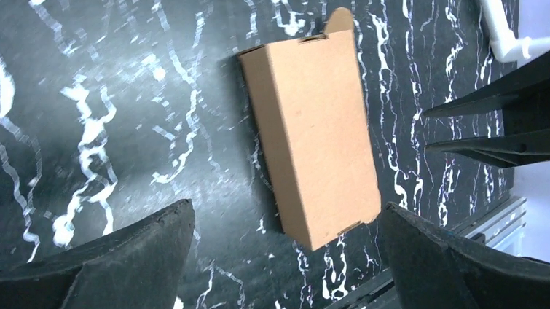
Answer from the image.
(1) how far left-right is the cardboard at [302, 70] relative to the hand
Use mm. A rough figure will do. Reply in plain English.
Solution: About 11 millimeters to the right.
(2) After a 79 millimeters push forward along its pointing axis, is the end effector still shy of the cardboard at [302, 70]? Reply YES or NO.
Solution: YES
